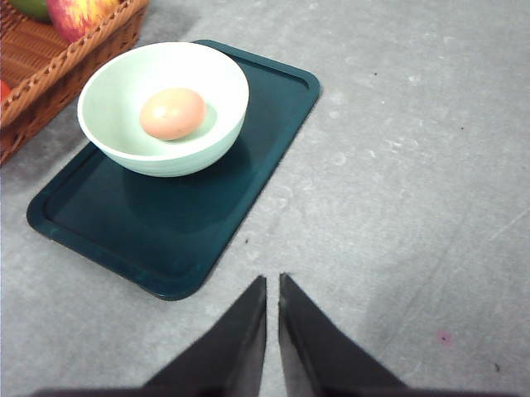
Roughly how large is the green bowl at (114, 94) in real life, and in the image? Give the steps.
Actual size: about 12.6 cm
Edge pixels: (78, 109), (245, 109)
Apparent size = 245 - 78 = 167 px
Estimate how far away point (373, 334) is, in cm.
26.3
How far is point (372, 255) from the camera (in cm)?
29.5
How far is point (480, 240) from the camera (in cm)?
30.3
